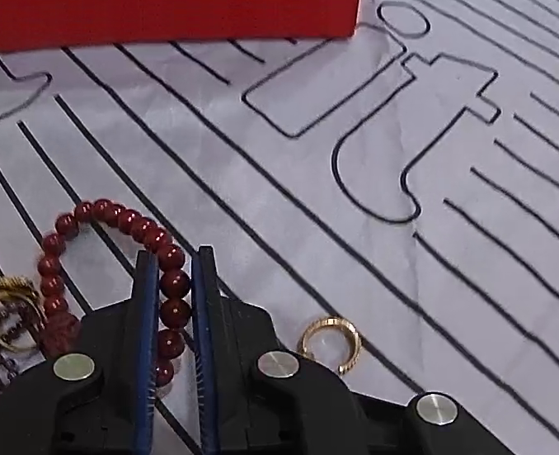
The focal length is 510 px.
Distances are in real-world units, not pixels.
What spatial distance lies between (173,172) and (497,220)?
0.115 meters

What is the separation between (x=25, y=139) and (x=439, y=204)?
156 millimetres

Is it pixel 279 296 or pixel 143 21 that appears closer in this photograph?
pixel 279 296

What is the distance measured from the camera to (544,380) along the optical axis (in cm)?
13.9

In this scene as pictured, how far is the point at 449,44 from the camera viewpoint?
213 mm

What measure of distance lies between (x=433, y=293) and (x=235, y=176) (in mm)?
77

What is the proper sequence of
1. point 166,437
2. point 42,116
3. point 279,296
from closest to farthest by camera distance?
point 166,437
point 279,296
point 42,116

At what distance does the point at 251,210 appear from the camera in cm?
16.8

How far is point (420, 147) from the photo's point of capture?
183 mm

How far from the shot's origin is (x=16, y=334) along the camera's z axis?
141 millimetres

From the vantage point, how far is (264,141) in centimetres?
18.2

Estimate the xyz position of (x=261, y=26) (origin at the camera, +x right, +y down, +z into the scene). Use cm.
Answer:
(-0.6, -8.3, 20.2)

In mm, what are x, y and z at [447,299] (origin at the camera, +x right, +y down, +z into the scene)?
(53, 23, 154)

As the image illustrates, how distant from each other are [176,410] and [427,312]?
78 mm

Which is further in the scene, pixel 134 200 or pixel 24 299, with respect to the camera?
pixel 134 200

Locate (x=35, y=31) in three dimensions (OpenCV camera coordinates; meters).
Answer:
(-0.106, -0.085, 0.195)

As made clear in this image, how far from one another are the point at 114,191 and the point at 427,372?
118mm

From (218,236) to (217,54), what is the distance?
8.6 centimetres

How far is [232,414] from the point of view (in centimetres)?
7.8

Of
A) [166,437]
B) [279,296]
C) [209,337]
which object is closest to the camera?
[209,337]

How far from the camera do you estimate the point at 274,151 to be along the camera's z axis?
7.09 inches

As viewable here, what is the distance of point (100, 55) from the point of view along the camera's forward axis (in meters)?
0.204

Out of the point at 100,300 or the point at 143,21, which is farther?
the point at 143,21
